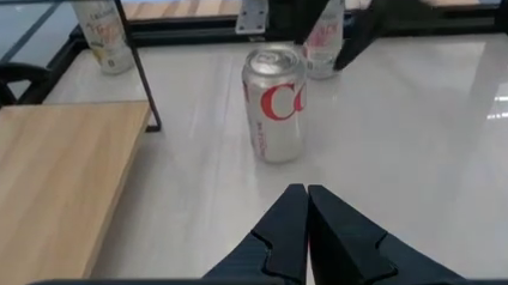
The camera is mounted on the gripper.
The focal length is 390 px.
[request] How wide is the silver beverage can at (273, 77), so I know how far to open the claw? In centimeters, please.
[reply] 6.0 cm or so.
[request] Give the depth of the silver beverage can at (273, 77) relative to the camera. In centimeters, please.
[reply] It's roughly 36.2 cm from the lens.
